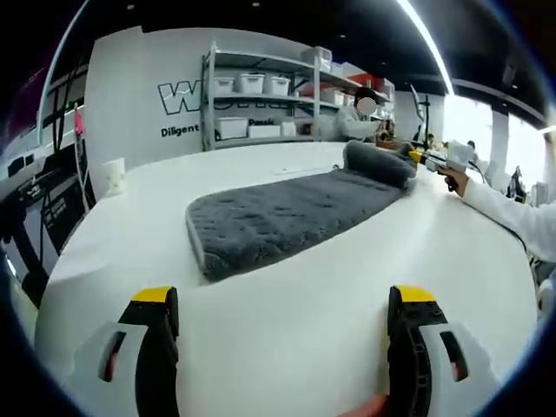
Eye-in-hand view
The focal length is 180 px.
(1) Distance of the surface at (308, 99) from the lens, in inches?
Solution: ~87.8 in.
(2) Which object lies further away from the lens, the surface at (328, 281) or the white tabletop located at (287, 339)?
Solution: The surface at (328, 281).
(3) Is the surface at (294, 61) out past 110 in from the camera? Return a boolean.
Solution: False
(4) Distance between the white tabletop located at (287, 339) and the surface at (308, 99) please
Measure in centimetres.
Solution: ~269.5 cm.
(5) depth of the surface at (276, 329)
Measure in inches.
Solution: ~3.8 in.
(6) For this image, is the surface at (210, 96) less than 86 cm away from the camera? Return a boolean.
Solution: False
